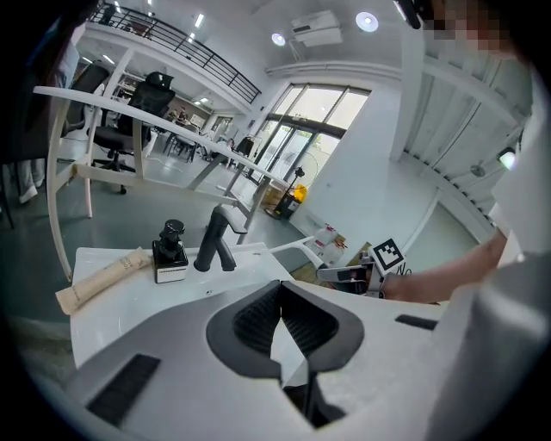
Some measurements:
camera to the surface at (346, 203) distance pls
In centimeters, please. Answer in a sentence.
Along the camera's viewing axis, the surface at (346, 203) is 244 cm out.
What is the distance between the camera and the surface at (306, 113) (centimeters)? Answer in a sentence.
The camera sees the surface at (306, 113) at a depth of 337 cm.
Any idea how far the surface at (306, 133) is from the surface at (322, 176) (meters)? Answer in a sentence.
Between the surface at (306, 133) and the surface at (322, 176), the distance is 1.67 m.
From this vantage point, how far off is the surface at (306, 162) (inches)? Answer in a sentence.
The distance from the camera to the surface at (306, 162) is 130 in.
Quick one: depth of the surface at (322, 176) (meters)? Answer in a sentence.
The camera is separated from the surface at (322, 176) by 2.77 m.
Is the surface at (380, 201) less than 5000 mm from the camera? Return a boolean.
true
